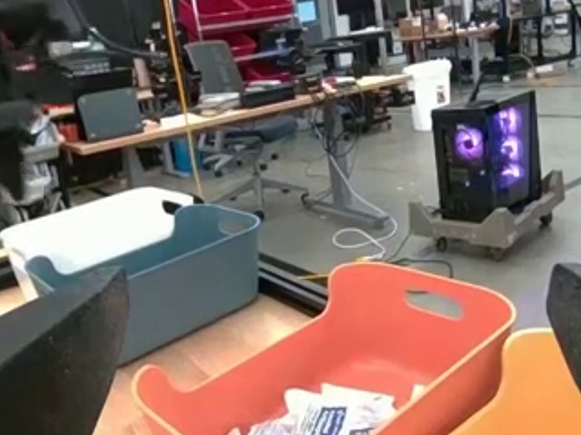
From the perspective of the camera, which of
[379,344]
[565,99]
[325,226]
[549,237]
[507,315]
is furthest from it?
[565,99]

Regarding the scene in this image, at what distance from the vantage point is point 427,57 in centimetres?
497.1

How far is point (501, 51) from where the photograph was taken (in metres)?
4.820

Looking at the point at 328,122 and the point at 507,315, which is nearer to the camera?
the point at 507,315

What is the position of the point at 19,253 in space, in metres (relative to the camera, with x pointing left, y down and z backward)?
(0.273, 0.036, -0.587)

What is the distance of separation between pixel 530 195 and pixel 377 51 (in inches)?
96.63

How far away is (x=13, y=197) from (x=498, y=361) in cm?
50.7

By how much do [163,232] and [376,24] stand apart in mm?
4508

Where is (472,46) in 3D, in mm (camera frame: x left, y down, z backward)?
(-1509, -1421, -4836)

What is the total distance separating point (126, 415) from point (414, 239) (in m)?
2.330

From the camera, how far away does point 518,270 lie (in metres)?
2.241

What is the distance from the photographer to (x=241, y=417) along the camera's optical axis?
15.43 inches

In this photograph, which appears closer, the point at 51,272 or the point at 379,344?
the point at 379,344

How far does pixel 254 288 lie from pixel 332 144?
263.0 centimetres

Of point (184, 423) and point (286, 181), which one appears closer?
point (184, 423)

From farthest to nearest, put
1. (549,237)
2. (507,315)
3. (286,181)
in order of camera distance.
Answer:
(286,181) → (549,237) → (507,315)

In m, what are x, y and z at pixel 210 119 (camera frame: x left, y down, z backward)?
(0.343, -0.422, -2.500)

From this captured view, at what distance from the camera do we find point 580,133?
389.5 centimetres

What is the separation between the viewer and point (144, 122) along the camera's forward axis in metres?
2.431

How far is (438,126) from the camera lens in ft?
7.839

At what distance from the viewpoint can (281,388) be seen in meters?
0.414

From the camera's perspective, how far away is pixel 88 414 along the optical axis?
0.299 feet

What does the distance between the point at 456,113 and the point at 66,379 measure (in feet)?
7.781
